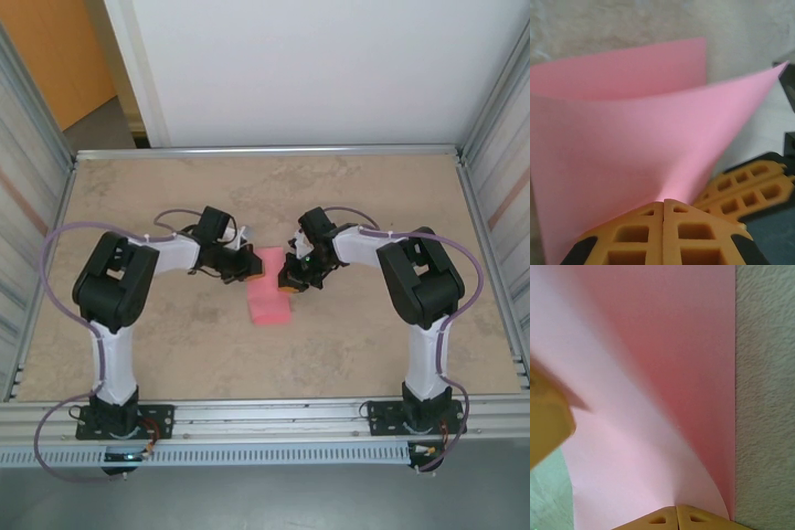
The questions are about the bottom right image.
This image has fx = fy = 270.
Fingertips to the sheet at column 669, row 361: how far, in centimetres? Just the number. 5.6
